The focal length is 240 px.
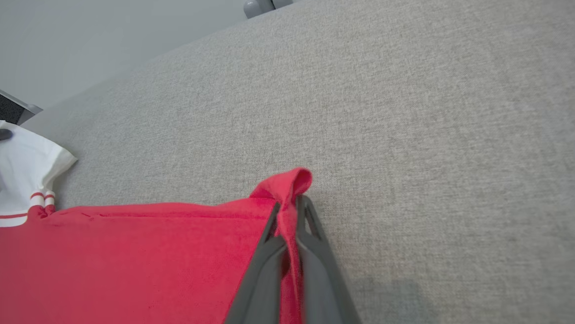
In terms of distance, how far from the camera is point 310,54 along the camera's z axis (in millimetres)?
192

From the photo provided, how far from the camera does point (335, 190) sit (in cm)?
12.8

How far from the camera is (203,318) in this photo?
0.115 metres

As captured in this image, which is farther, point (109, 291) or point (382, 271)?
point (109, 291)

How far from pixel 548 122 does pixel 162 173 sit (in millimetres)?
229

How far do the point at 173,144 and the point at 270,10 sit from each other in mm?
491

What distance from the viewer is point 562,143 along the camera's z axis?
0.338 feet

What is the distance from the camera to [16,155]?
0.242 metres

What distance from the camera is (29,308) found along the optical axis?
160mm

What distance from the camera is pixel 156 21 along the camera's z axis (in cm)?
60.5

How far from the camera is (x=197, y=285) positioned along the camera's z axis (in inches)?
4.92

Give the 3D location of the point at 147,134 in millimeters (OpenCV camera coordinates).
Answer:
(-124, -25, 217)

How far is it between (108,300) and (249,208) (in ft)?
0.345

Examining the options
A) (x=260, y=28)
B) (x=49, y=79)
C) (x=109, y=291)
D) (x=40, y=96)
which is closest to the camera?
(x=109, y=291)

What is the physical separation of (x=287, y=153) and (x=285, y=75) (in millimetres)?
71

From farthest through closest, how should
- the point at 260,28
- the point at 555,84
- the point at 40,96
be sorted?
the point at 40,96 → the point at 260,28 → the point at 555,84

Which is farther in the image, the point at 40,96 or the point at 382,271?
the point at 40,96

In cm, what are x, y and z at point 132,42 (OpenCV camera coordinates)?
(-40.6, -31.2, 65.6)

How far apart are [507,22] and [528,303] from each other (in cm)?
15.5

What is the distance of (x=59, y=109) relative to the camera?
378mm

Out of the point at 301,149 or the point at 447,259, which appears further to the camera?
the point at 301,149

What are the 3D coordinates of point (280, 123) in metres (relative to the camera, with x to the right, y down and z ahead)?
(-0.004, -0.026, 0.165)

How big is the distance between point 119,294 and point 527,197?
0.708 ft
